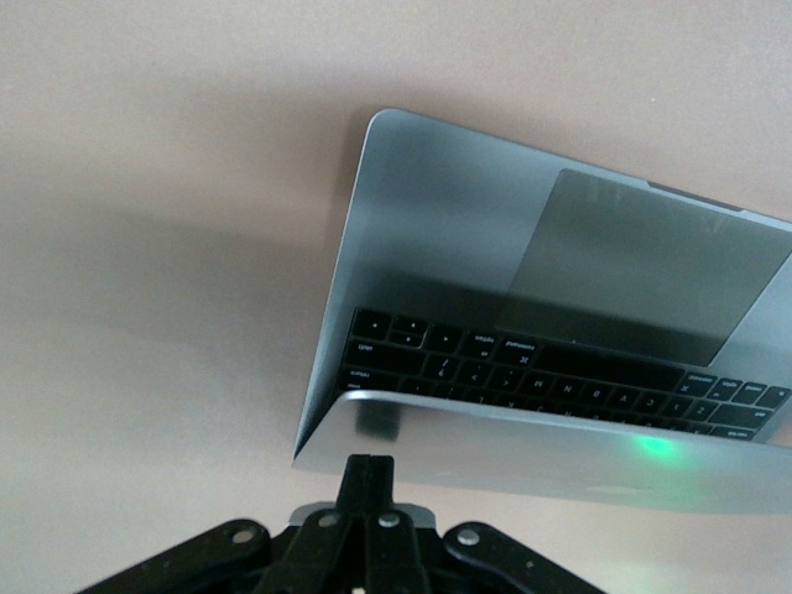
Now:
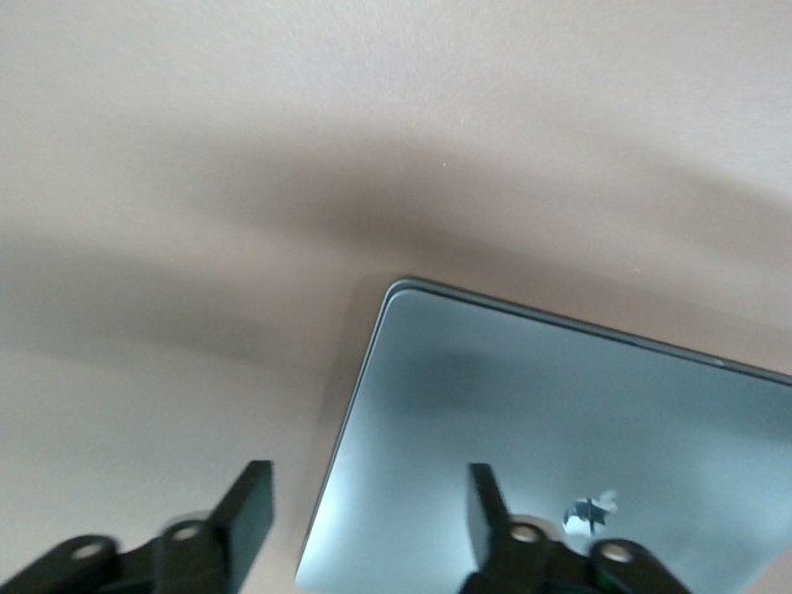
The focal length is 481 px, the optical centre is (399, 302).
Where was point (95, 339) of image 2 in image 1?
[55, 192]
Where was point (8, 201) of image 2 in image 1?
out of view
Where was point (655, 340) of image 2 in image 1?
[670, 185]
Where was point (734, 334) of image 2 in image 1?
[760, 177]
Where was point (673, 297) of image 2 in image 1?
[693, 131]
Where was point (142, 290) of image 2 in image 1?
[98, 130]
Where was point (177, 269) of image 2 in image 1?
[133, 102]
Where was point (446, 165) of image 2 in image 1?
out of view
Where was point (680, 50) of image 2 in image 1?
out of view
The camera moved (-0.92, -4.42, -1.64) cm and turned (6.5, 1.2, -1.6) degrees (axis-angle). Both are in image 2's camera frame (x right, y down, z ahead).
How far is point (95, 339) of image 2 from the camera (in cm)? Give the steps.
Match in image 1: (55, 192)
Lens distortion: small
With the camera's turn undone = (55, 192) rotated by (-6.5, -1.2, 1.6) degrees = (49, 237)
Parallax in y = 237 - 339 = -102 px
Pixels from centre = 237 - 302 = -65 px
Depth = (focal length · move down - pixels from centre · move ahead) / parallax = (481 · (-4.42) - (-65) · (-1.64)) / (-102) = (-2126.02 - 106.6) / (-102) = -2232.62 / (-102) = 21.9 cm
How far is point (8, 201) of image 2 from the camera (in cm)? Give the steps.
Match in image 1: out of view, so can't triangulate
Depth ≈ 18.6 cm
